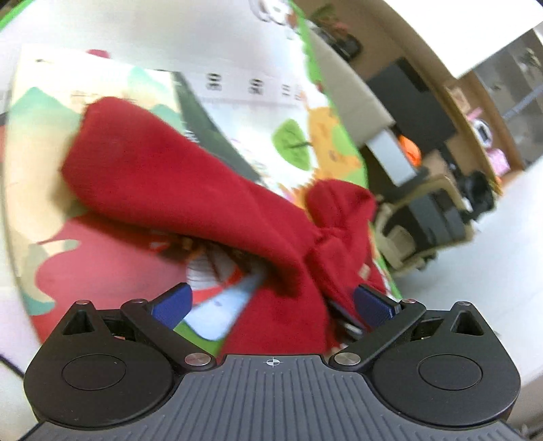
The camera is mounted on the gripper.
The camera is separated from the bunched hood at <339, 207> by 0.428 meters.
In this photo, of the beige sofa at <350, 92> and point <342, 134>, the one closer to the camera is point <342, 134>.
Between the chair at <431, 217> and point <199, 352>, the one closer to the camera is point <199, 352>.
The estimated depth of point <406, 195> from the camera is 1.028 meters.
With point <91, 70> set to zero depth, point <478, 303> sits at 0.717 meters.
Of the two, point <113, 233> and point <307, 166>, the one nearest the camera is point <113, 233>.
